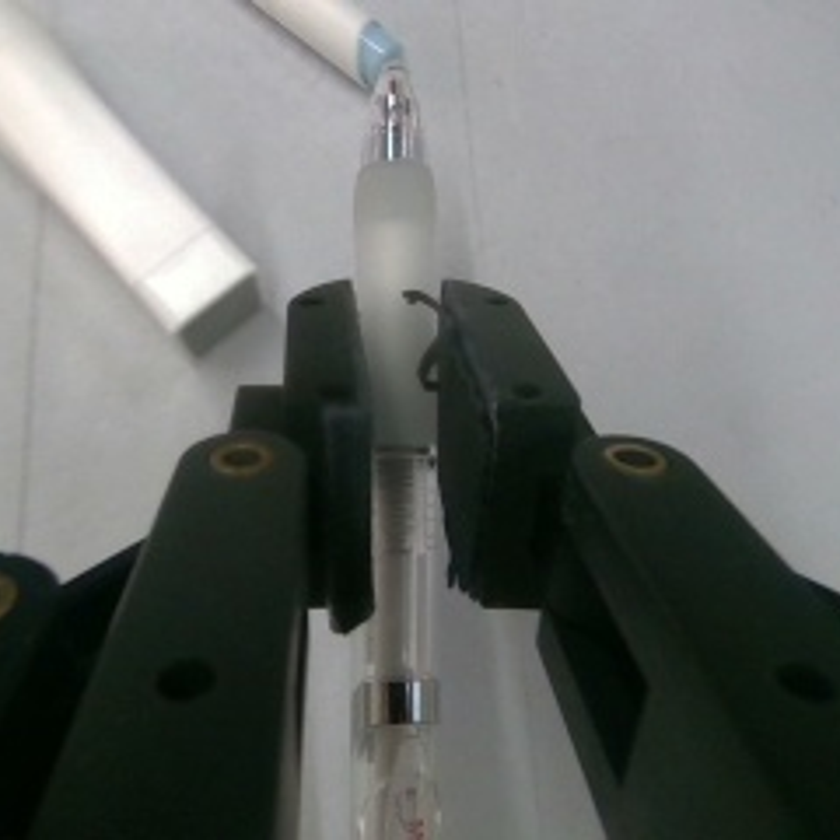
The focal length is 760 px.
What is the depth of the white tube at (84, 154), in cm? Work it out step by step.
Real size: about 1.8 cm
Edges: (47, 190), (118, 123)
Apparent size = sqrt((118 - 47)^2 + (190 - 123)^2) = 98 px
Depth = focal length * real size / apparent size = 760 * 1.8 / 98 = 14.0 cm
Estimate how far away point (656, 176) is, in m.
0.158
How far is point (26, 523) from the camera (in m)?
0.143
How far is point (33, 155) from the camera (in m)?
0.138
